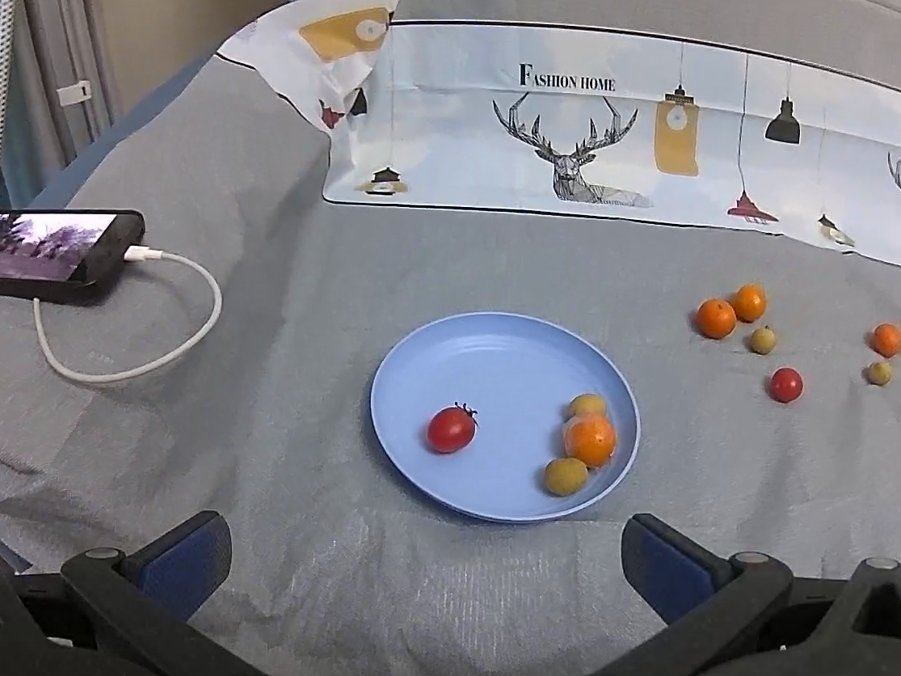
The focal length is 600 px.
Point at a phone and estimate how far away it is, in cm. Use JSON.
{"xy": [59, 257], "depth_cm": 29.3}
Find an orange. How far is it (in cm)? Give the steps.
Position in the image: (589, 437)
Edge pixels: (563, 441), (616, 441)
Span in the image = 616 - 563 = 53 px
True span ≈ 3.7 cm
Distance from the camera = focal length × true span / span in the image = 600 × 3.7 / 53 = 41.9 cm
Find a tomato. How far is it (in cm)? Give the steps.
Position in the image: (449, 433)
Edge pixels: (427, 441), (474, 418)
Span in the image = √((474 - 427)² + (441 - 418)²) = 52 px
True span ≈ 3.6 cm
Distance from the camera = focal length × true span / span in the image = 600 × 3.6 / 52 = 41.5 cm
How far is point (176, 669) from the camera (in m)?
0.063
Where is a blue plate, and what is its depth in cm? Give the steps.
Position in the image: (517, 370)
Edge pixels: (371, 409), (638, 425)
Span in the image = √((638 - 371)² + (425 - 409)²) = 267 px
True span ≈ 19.5 cm
Distance from the camera = focal length × true span / span in the image = 600 × 19.5 / 267 = 43.8 cm
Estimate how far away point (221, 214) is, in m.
0.403
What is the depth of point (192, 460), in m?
0.338
